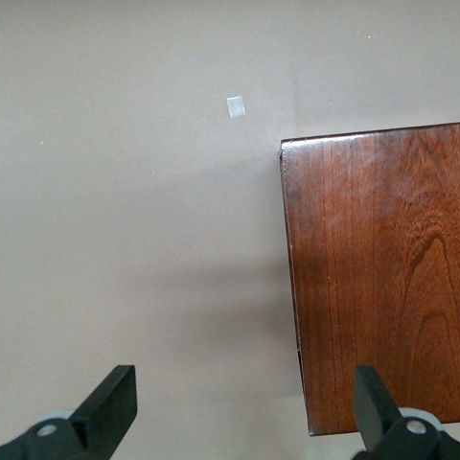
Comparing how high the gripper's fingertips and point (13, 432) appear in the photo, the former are higher.
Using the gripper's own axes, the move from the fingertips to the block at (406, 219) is 0.158m to the right, 0.057m up and 0.238m forward.
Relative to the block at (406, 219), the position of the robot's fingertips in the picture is lower.
